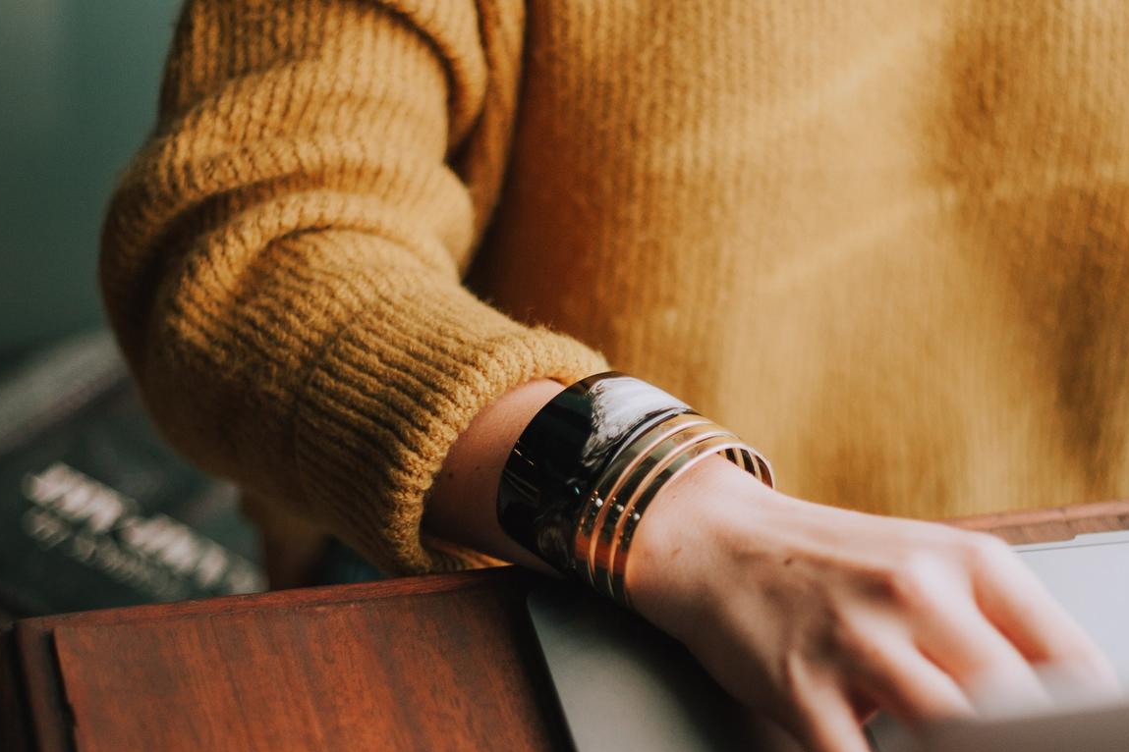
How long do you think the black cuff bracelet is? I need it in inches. ~2.3 inches
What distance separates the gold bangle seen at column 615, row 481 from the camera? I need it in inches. ~21.6 inches
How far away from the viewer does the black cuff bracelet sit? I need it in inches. ~21.8 inches
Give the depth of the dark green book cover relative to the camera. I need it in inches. ~46.9 inches
